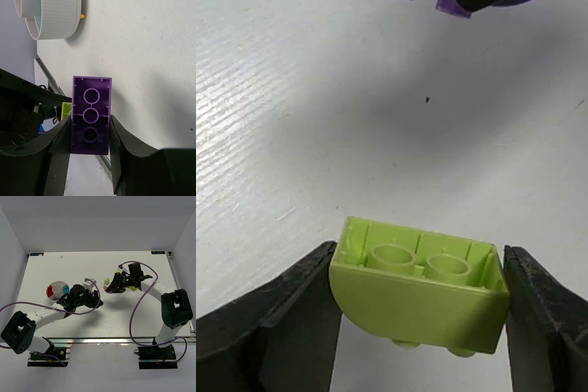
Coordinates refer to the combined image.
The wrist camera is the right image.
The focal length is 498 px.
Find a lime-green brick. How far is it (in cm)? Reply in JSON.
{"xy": [423, 299], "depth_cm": 12.6}
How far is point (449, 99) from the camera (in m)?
0.283
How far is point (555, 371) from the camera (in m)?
0.072
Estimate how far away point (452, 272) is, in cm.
13.6
